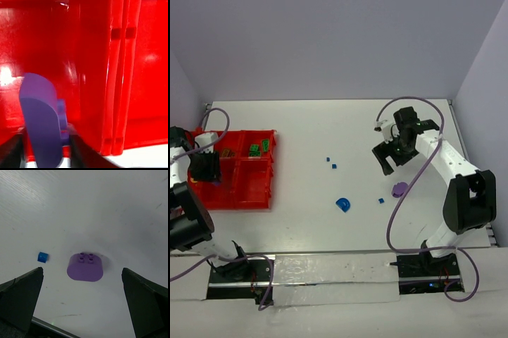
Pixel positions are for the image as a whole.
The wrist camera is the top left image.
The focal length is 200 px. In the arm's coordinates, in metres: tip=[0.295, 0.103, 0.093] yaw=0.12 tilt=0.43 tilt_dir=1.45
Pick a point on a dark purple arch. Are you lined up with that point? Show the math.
Dark purple arch: at (41, 123)
Going straight down, the gripper lands at: (47, 130)
Offset right in the image ≈ -0.005 m
Offset up in the image ≈ 0.020 m
Image right, in the arm's axes = (cos(yaw), sin(yaw)) = (cos(0.12), sin(0.12)) = (0.993, 0.120)
Image up, in the arm's axes = (-sin(yaw), cos(yaw)) = (-0.120, 0.993)
Move = offset right × image right + offset up × image up = -0.005 × (0.993, 0.120) + 0.020 × (-0.120, 0.993) = (-0.007, 0.019) m
Target = tip + move = (0.295, 0.103) + (-0.007, 0.019) = (0.288, 0.122) m
Length of the move = √((-0.007)² + 0.019²) = 0.02025 m
Lined up (within 0.02 m)? 0.02025 ≥ 0.02, so no
